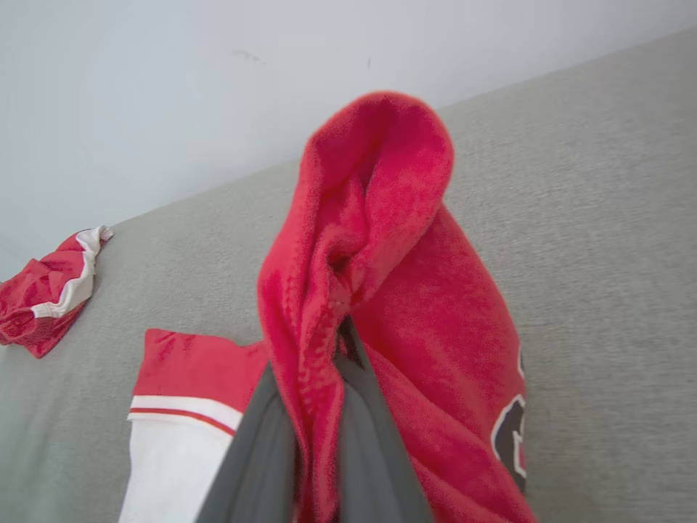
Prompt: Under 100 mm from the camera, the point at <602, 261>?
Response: No.

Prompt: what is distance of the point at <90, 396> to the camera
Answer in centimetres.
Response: 30.0 cm, roughly.

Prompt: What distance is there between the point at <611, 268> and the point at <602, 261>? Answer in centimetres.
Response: It's about 0.6 cm.

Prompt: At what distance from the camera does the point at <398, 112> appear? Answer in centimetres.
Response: 9.4 cm, roughly.

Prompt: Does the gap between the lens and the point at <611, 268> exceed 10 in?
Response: No.

